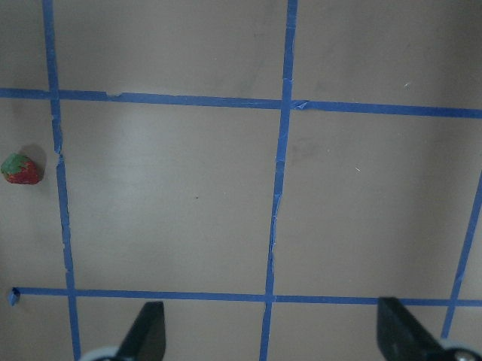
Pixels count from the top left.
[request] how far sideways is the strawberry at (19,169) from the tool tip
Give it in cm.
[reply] Seen from the wrist camera, the strawberry at (19,169) is offset from the fingertips by 24.2 centimetres to the left.
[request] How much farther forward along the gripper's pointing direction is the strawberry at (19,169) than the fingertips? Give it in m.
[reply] Looking down the gripper's axis, the fingertips are behind the strawberry at (19,169) by 0.199 metres.
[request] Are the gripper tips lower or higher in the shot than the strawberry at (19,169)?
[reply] The gripper tips are lower in the shot.
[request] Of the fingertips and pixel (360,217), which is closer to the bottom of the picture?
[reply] The fingertips are nearer the bottom of the picture than pixel (360,217).
